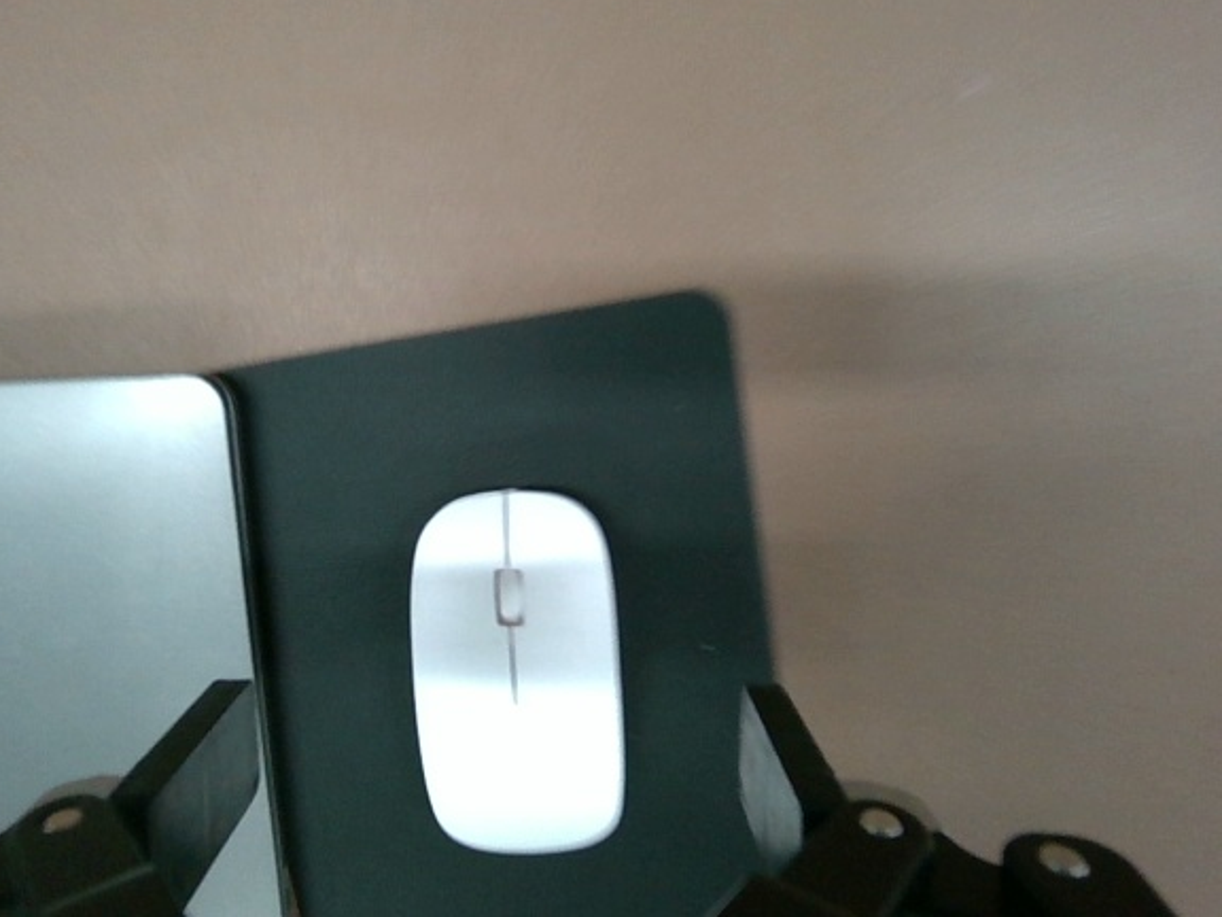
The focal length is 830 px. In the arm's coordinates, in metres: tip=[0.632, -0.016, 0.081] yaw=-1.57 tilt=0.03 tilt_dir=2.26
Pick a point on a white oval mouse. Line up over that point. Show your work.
White oval mouse: at (512, 578)
Spot straight below the gripper: (519, 610)
Offset right in the image ≈ -0.002 m
Offset up in the image ≈ 0.009 m
Image right, in the arm's axes = (cos(yaw), sin(yaw)) = (cos(-1.57), sin(-1.57)) = (0.001, -1.000)
Image up, in the arm's axes = (-sin(yaw), cos(yaw)) = (1.000, 0.001)
Move = offset right · image right + offset up · image up = -0.002 · (0.001, -1.000) + 0.009 · (1.000, 0.001) = (0.009, 0.002) m
Target = tip + move = (0.632, -0.016) + (0.009, 0.002) = (0.641, -0.014) m
Distance to move = √(0.009² + 0.002²) = 0.009 m
Lined up to begin with (within 0.02 m)? 0.009 < 0.02, so yes
